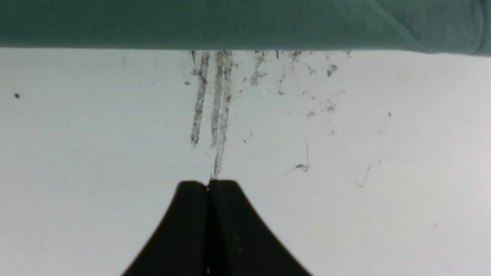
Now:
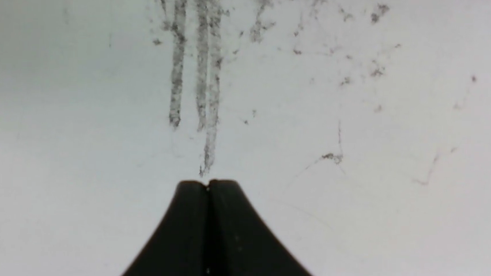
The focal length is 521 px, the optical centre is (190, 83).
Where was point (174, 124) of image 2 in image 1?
[194, 142]
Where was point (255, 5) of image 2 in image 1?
[255, 61]
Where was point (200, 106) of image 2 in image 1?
[213, 129]
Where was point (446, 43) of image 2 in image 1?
[372, 91]
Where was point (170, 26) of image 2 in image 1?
[197, 72]
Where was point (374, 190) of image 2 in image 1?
[330, 190]
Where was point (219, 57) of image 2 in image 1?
[229, 95]
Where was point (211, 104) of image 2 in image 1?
[221, 127]
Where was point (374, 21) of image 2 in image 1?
[328, 74]
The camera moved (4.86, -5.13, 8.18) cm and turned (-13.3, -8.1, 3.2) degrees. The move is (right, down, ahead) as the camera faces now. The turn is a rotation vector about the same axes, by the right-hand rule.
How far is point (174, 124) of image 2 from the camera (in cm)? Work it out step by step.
Same point in image 1: (194, 142)
Lens distortion: small
Corrected for the turn = (194, 142) rotated by (13.3, 8.1, -3.2) degrees = (268, 18)
Disparity in y = 18 − 124 = -106 px
Pixels from centre = 18 − 83 = -65 px
Depth = (focal length × move down − pixels from centre × move ahead) / disparity = (521 × (-5.13) − (-65) × 8.18) / (-106) = (-2672.73 − (-531.7)) / (-106) = -2141.03 / (-106) = 20.2 cm
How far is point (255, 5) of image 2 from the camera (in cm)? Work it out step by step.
Same point in image 1: (255, 61)
Lens distortion: small
Corrected for the turn = (255, 61) rotated by (13.3, 8.1, -3.2) degrees = (331, -72)
Disparity in y = -72 − 5 = -77 px
Pixels from centre = -72 − 83 = -155 px
Depth = (focal length × move down − pixels from centre × move ahead) / disparity = (521 × (-5.13) − (-155) × 8.18) / (-77) = (-2672.73 − (-1267.9)) / (-77) = -1404.83 / (-77) = 18.2 cm
